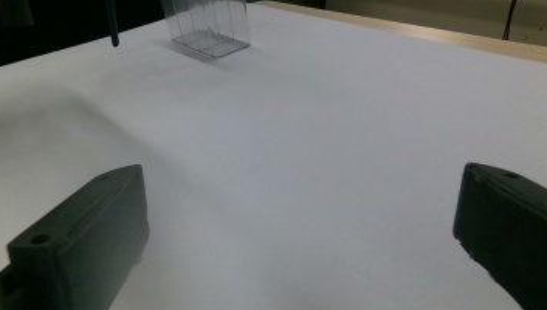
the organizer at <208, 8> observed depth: 39.8 cm
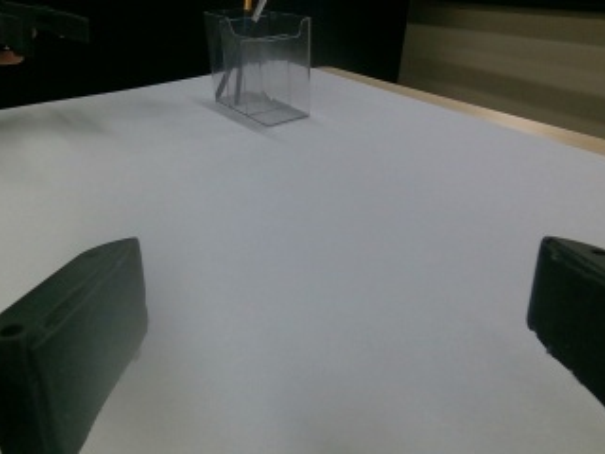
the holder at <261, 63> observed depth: 40.3 cm
